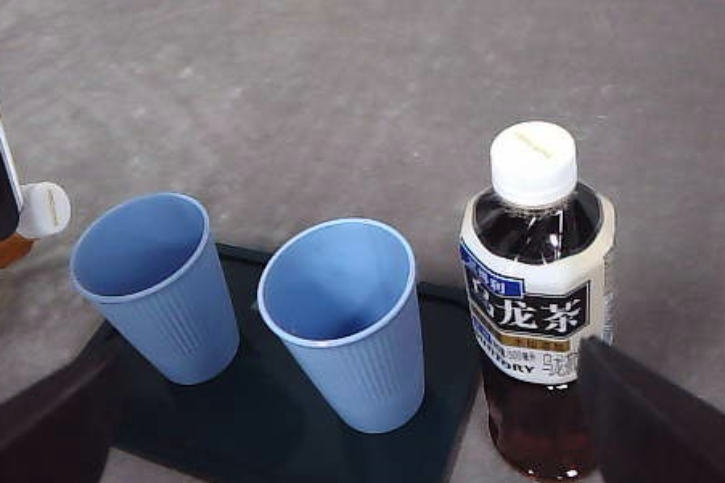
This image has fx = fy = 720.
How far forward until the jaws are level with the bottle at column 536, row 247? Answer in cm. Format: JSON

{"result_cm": 13.8}

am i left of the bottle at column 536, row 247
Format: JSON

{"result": true}

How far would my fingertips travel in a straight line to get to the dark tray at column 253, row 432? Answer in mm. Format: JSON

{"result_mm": 333}

